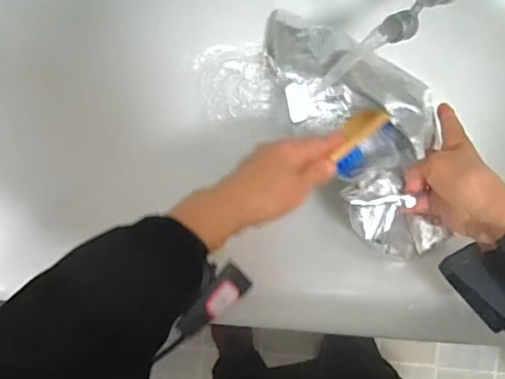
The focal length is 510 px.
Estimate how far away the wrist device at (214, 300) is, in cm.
41.4
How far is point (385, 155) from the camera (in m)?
0.515
